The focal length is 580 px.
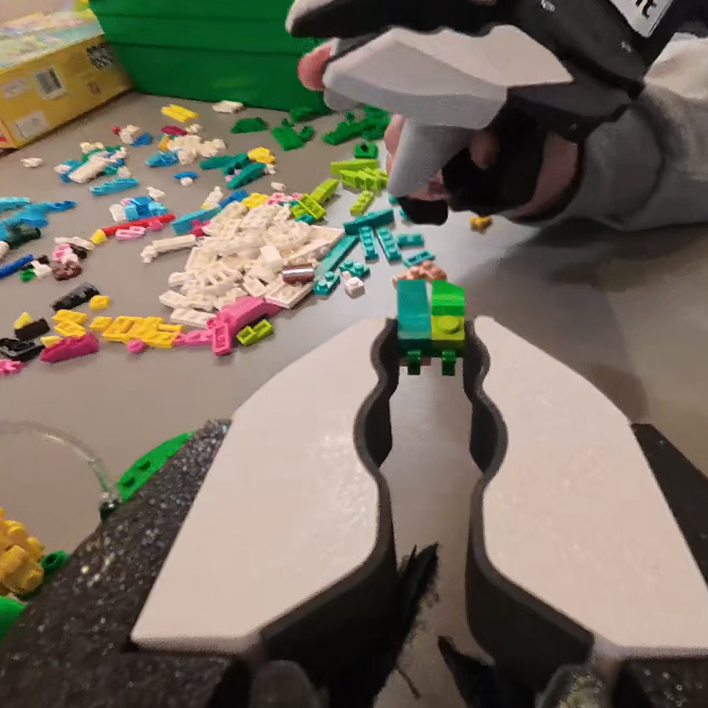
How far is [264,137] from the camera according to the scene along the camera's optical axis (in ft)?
1.662

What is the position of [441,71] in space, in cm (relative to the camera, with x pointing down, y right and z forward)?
(-8.1, 2.7, 16.6)

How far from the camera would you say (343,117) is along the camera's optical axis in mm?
514

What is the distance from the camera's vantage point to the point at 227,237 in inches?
14.12

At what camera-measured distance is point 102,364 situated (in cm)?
29.5

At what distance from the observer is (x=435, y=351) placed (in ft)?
0.449

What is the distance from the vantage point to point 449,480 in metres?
0.202

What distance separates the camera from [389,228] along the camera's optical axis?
13.86 inches

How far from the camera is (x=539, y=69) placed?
0.620ft

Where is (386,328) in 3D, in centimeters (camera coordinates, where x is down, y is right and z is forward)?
(-0.5, 0.8, 12.0)

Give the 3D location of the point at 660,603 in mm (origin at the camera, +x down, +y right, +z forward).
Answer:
(29, 36, 62)

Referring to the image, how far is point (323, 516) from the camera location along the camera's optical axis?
3.10 inches
